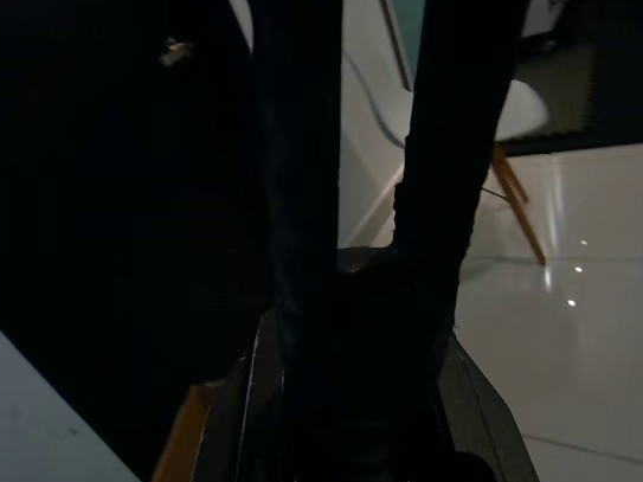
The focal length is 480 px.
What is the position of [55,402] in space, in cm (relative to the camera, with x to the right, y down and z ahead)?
(-47.9, 28.9, 84.0)

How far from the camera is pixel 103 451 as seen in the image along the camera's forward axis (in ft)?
2.979

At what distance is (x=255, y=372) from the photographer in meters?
0.076

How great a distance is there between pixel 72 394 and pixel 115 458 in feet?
0.533

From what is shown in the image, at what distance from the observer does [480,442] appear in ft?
0.225

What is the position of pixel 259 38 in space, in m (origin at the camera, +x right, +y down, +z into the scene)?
(-0.007, -0.022, 0.051)

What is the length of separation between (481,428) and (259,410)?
32mm

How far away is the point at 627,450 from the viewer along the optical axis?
2.974ft

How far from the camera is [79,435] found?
2.866ft

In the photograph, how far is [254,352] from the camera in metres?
0.079

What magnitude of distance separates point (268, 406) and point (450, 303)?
0.031 metres

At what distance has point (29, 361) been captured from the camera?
81.8cm

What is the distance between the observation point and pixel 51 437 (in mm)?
837

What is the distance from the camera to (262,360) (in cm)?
7.8

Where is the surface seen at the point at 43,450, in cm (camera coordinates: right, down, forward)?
(-49.3, 37.0, 82.8)
